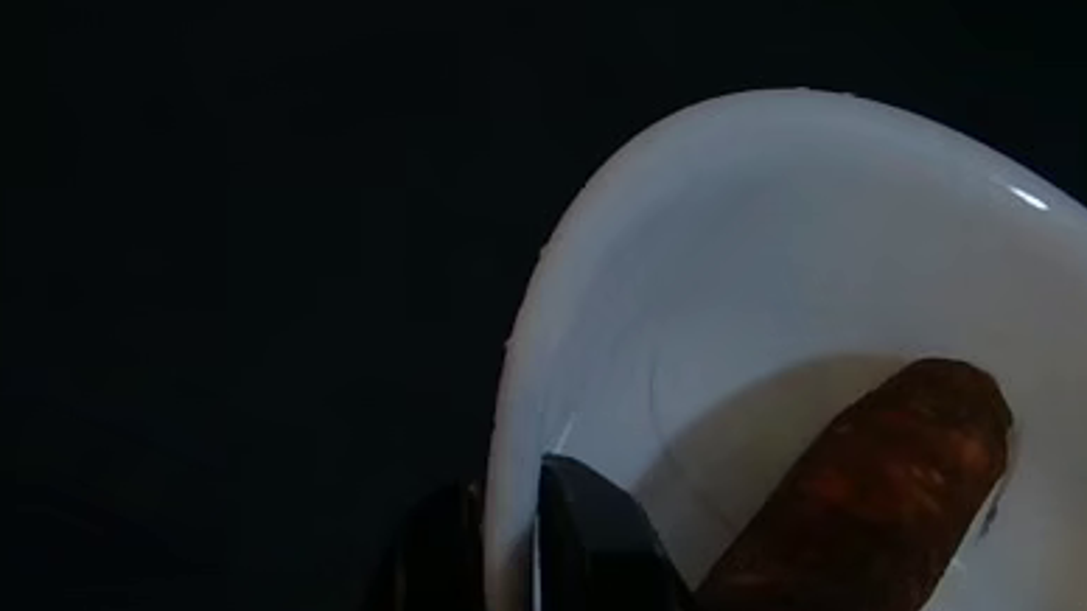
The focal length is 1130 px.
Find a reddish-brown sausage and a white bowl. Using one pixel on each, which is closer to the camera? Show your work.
Reddish-brown sausage: pixel (855, 522), depth ≈ 14.5 cm
White bowl: pixel (967, 578), depth ≈ 17.2 cm
Comparison: 14.5 < 17.2
Closer to the camera: reddish-brown sausage
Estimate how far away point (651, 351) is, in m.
0.14
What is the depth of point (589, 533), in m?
0.09
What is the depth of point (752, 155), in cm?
14.0
